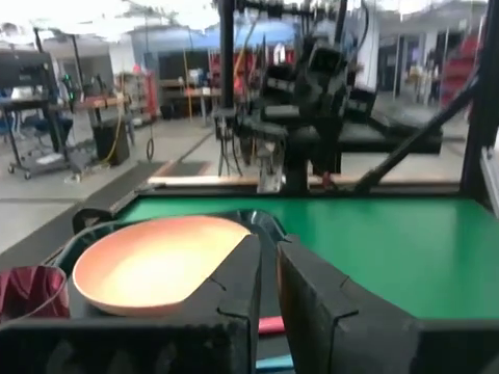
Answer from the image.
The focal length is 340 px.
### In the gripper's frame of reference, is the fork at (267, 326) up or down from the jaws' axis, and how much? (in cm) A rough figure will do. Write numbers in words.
Down by twenty-one centimetres.

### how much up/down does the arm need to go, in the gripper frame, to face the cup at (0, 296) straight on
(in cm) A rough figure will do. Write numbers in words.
Down by fourteen centimetres.

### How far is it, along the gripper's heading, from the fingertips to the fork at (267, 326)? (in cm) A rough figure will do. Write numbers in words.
Twenty centimetres.

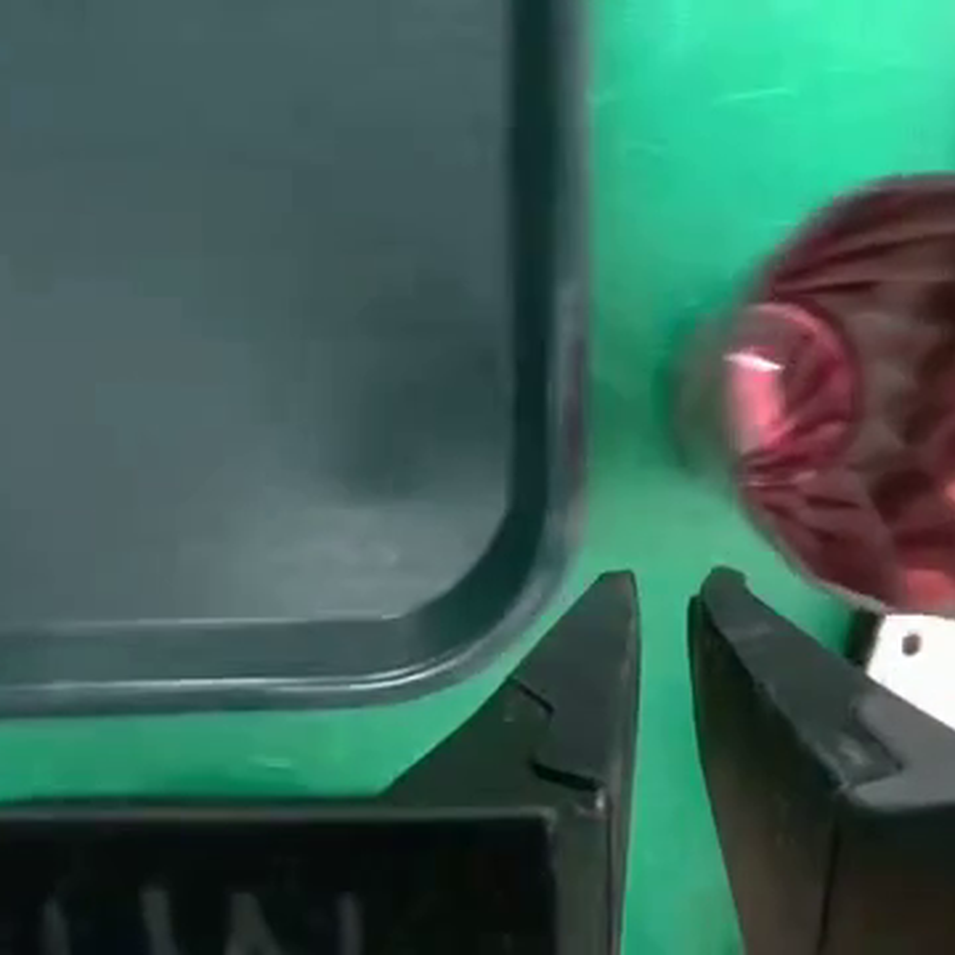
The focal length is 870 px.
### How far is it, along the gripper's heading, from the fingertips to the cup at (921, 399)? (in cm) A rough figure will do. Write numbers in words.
Nineteen centimetres.

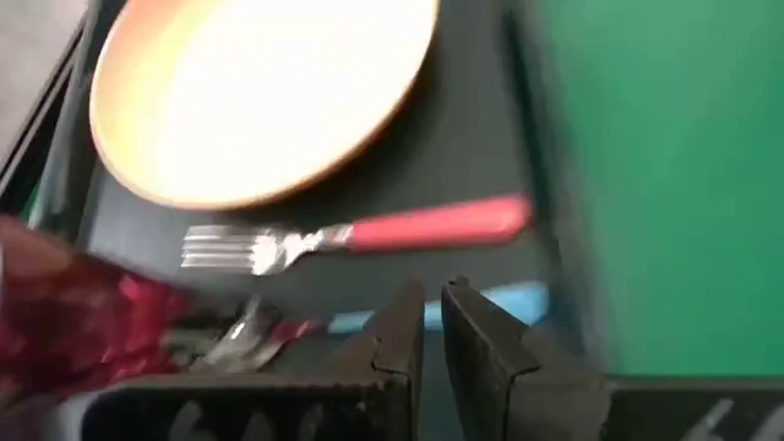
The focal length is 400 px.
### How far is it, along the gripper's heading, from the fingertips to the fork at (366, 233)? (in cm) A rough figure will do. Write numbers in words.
Fourteen centimetres.

